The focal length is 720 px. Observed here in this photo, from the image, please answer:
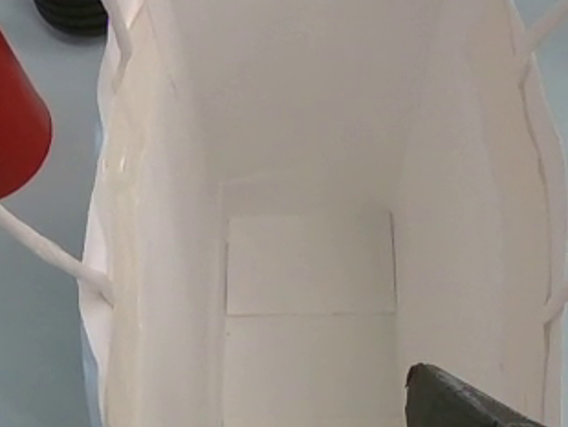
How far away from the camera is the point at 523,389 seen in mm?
211

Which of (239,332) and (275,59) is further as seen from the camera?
(239,332)

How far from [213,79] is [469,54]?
12.7cm

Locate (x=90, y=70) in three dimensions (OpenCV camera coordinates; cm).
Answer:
(-14.7, -10.8, 54.6)

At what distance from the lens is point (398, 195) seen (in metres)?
0.460

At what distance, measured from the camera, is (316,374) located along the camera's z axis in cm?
44.6

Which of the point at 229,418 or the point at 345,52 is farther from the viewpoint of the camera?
the point at 229,418

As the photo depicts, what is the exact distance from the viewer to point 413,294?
430mm

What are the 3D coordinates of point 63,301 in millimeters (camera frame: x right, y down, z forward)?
(-149, 59, 469)

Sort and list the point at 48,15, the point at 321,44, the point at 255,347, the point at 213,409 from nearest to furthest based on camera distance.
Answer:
the point at 321,44
the point at 213,409
the point at 255,347
the point at 48,15

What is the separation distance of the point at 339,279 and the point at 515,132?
0.249 meters

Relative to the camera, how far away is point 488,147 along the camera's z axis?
10.40 inches

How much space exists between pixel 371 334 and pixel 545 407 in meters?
0.267

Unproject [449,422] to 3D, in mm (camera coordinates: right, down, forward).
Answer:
(29, 36, 125)

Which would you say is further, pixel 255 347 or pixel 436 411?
pixel 255 347

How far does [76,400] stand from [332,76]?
0.257 m

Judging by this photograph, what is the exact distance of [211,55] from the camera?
1.092 feet

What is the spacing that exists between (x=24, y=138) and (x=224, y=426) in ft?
0.776

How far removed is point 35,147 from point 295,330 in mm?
225

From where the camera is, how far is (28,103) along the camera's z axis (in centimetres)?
48.3

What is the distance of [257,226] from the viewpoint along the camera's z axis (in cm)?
49.0

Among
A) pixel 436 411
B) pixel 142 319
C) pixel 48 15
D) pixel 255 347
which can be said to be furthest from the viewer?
pixel 48 15

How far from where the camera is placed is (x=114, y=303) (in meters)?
0.211
